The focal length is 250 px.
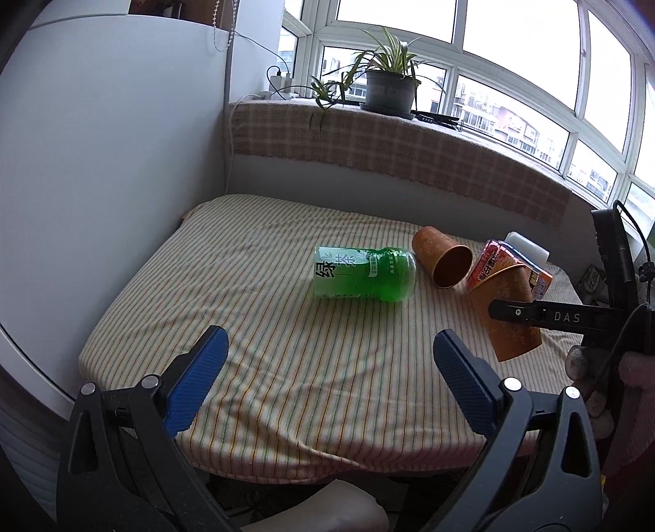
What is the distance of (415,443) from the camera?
6.58 inches

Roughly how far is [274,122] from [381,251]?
1.357 ft

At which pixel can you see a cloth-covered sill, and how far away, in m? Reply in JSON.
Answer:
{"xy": [409, 139], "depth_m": 0.482}

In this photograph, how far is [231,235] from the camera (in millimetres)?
384

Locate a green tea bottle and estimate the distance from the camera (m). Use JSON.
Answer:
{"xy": [364, 274], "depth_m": 0.272}

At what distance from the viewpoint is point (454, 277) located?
34.7cm

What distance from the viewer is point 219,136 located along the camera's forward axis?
51.5 cm

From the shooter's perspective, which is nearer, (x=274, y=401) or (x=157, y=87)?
(x=274, y=401)

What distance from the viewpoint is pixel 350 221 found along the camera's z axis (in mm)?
461

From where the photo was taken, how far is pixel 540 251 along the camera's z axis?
34.1cm

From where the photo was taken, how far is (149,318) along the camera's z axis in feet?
0.76

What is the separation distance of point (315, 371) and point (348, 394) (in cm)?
3.8

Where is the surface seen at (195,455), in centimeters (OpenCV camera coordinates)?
(-11.3, 16.7, 14.2)

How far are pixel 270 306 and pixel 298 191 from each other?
14.98 inches

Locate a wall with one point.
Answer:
(102, 143)

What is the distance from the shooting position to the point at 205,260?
32.7 centimetres

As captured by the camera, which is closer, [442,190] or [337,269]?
[337,269]

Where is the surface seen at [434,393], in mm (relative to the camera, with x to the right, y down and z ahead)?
(106, 135, 211)

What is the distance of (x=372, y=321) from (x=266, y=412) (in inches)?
6.10

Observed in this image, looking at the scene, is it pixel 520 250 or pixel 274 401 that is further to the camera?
pixel 520 250
